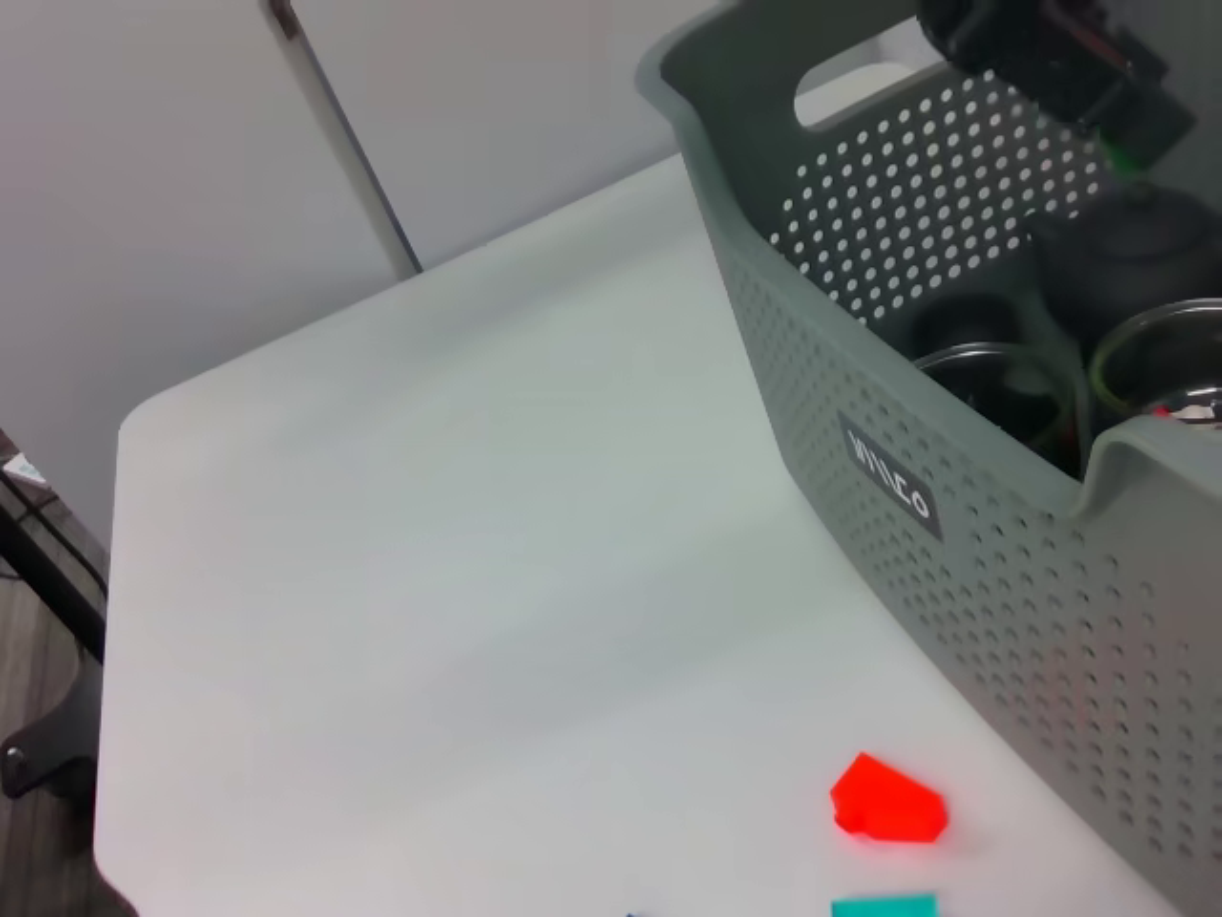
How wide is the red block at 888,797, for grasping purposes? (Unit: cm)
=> About 2.3 centimetres.
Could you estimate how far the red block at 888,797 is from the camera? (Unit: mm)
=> It's roughly 373 millimetres from the lens.
